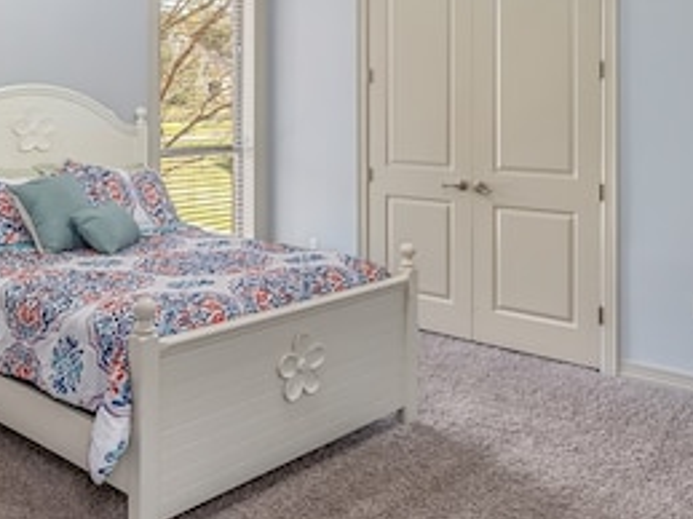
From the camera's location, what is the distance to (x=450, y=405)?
3.71 m

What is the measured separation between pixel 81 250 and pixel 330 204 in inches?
75.3

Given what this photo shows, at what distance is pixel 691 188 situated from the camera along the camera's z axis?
149 inches

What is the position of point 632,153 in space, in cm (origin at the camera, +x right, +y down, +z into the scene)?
(136, -52, 391)

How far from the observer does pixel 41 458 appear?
3.09m

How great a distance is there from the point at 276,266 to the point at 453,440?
3.19 ft

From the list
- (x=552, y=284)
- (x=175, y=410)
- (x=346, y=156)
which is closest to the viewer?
(x=175, y=410)

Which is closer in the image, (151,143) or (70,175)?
(70,175)

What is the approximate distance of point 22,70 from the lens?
408cm

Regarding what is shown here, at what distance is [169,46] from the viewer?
191 inches

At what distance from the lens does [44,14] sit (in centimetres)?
411

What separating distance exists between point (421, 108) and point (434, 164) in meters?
0.33

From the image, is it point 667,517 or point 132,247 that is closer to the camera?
point 667,517

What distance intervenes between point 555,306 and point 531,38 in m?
1.38

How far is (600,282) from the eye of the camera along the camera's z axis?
13.4 ft

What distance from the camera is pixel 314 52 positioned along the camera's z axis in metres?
5.09

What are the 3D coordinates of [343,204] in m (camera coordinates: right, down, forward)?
(-0.02, -0.36, 5.10)

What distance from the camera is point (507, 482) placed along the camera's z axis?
117 inches

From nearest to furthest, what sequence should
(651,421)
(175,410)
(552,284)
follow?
(175,410) → (651,421) → (552,284)

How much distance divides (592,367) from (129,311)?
2508 mm

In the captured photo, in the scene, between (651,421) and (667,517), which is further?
(651,421)

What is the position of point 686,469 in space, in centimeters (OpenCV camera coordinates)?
(121, 73, 311)

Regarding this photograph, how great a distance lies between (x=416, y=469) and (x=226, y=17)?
3.27m
